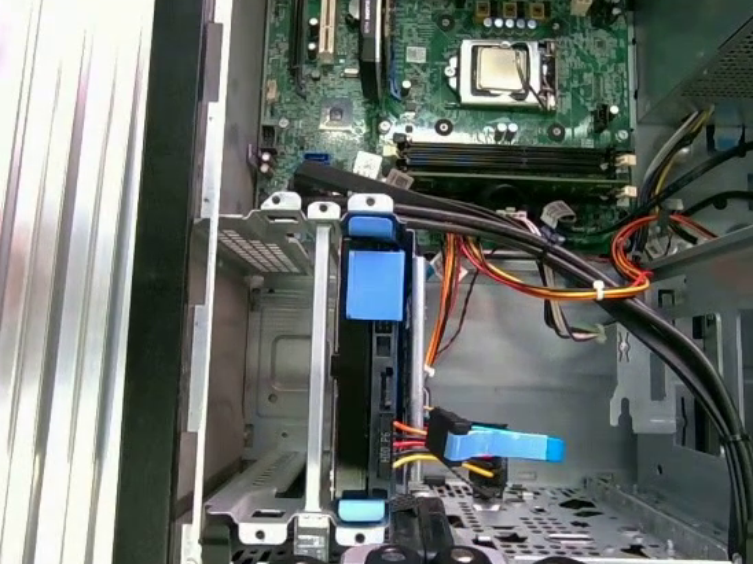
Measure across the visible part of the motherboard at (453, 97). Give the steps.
Real size ≈ 24.6 cm
Edges: (263, 97), (630, 97)
Apparent size = 630 − 263 = 367 px
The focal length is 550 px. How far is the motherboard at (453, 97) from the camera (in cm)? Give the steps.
Distance from the camera = focal length × real size ÷ apparent size = 550 × 24.6 ÷ 367 = 36.9 cm
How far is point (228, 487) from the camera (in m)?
0.236
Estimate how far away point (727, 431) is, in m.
0.223
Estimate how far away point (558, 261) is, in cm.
28.5
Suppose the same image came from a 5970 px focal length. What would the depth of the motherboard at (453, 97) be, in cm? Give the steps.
Distance from the camera = focal length × real size ÷ apparent size = 5970 × 24.6 ÷ 367 = 400.2 cm
